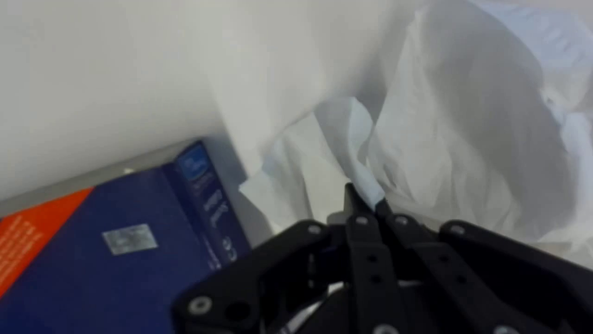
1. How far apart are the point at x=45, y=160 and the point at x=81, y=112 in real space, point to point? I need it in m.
0.044 m
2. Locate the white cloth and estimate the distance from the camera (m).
x=463, y=116, 0.163 m
